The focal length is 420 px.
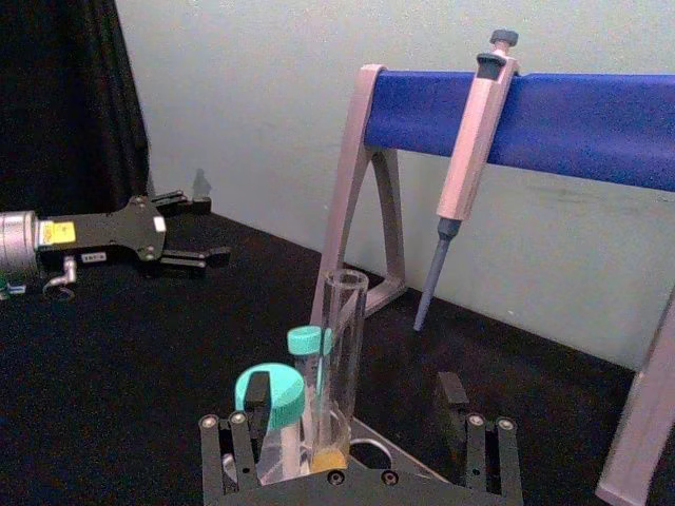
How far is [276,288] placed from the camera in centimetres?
55.8

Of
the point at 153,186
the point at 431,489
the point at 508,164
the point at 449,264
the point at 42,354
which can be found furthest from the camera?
the point at 153,186

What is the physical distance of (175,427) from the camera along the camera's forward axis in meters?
0.33

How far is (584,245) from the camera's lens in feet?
1.35

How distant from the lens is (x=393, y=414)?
13.95 inches

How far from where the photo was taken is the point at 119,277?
1.854ft

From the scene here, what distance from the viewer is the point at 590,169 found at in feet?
0.91

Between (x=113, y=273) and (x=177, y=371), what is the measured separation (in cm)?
25.6

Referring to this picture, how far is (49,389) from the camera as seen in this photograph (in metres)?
0.37

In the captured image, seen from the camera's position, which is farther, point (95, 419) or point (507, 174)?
point (507, 174)

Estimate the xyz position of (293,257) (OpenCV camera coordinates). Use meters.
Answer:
(-0.064, 0.007, 0.650)

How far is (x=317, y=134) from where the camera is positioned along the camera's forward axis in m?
0.60

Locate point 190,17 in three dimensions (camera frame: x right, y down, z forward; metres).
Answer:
(-0.247, -0.403, 0.703)

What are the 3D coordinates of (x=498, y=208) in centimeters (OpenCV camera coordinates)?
(18.0, -5.0, 45.8)

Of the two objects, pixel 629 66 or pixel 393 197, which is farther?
pixel 393 197

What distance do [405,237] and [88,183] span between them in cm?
77.4

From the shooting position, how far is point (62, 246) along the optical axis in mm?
332

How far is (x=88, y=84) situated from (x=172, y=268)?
2.380 feet

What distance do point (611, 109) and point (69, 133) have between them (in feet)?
3.22

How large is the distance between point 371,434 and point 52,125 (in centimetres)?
94.0

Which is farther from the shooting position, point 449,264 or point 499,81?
point 449,264

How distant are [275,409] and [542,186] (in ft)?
1.18

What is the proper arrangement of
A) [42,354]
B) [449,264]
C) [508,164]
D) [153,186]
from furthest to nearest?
[153,186], [449,264], [42,354], [508,164]
